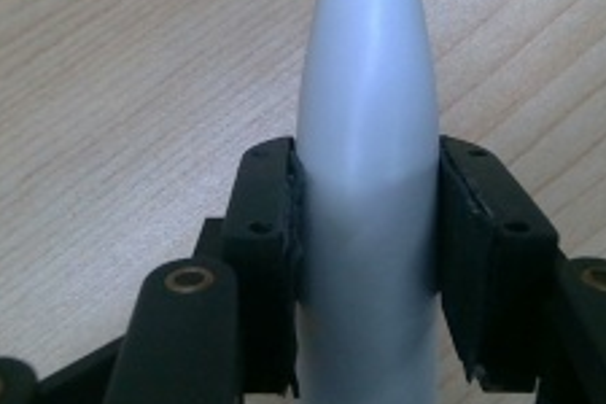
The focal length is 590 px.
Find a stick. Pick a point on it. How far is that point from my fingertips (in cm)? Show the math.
Where the fingertips would meet: pixel (354, 192), depth ≈ 11.4 cm
Stick: pixel (367, 74), depth ≈ 8.7 cm
Ahead = object depth - fingertip depth = 8.7 - 11.4 = -2.7 cm
Right of the fingertips ≈ 0.0 cm
Down from the fingertips ≈ -1.9 cm
Straight-line distance = √(ahead² + right² + down²) = √((-2.7)² + 0.0² + (-1.9)²) = 3.3 cm
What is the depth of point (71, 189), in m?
0.143
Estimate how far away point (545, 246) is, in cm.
7.3
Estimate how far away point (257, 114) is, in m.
0.143
